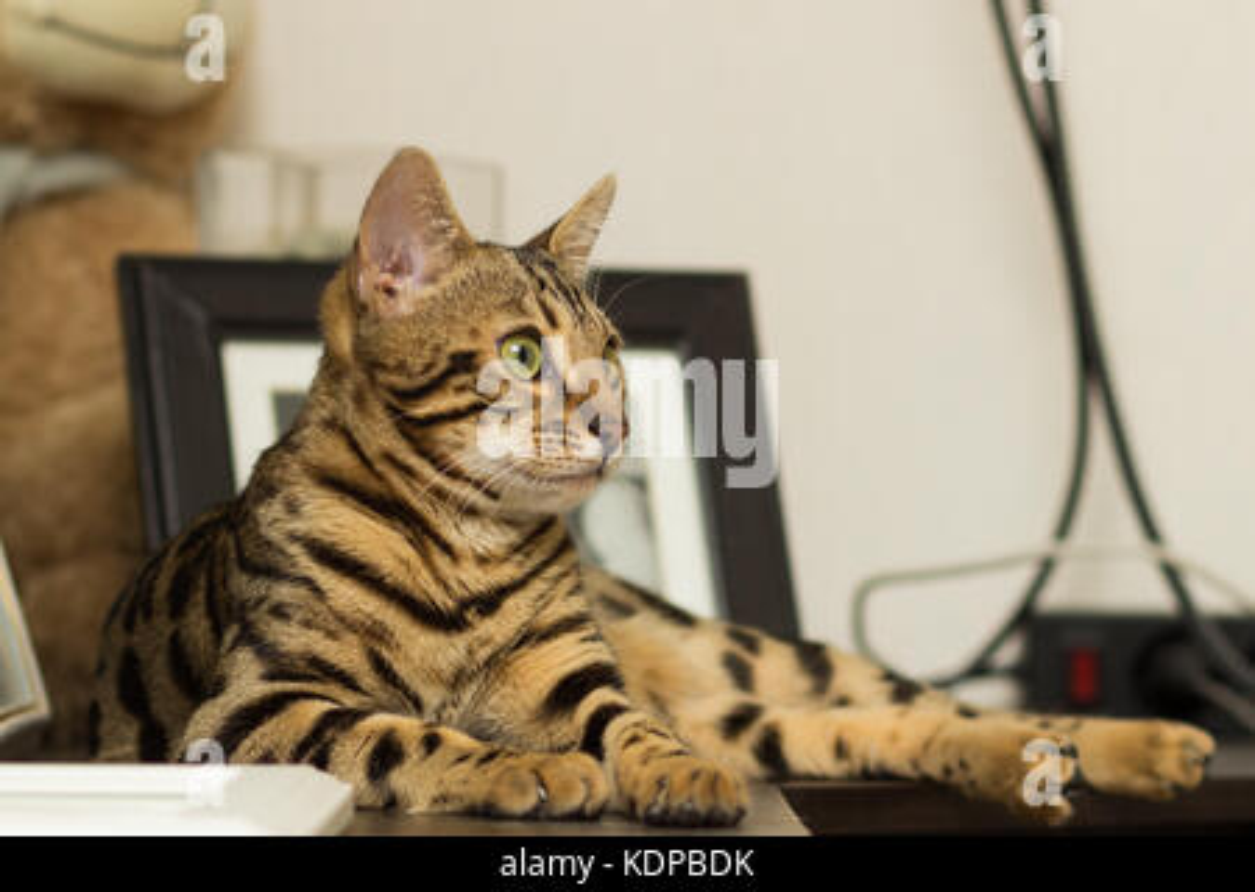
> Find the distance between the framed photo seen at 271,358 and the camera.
~84.4 centimeters
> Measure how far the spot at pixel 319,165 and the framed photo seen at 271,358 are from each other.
~9.8 centimeters
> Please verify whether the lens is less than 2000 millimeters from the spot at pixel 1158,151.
yes
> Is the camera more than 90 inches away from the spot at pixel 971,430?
no
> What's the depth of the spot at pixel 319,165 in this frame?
~89.1 centimeters
